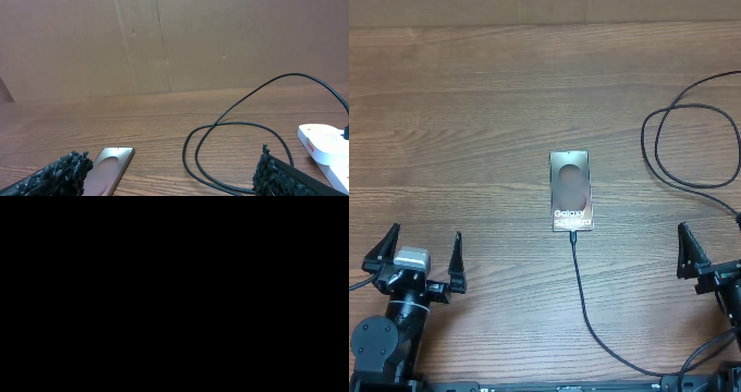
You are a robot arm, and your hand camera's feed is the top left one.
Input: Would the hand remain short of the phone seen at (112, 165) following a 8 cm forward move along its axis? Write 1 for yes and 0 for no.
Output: 1
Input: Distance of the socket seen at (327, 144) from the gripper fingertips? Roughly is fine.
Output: 28 cm
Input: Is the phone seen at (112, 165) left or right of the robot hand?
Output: Left
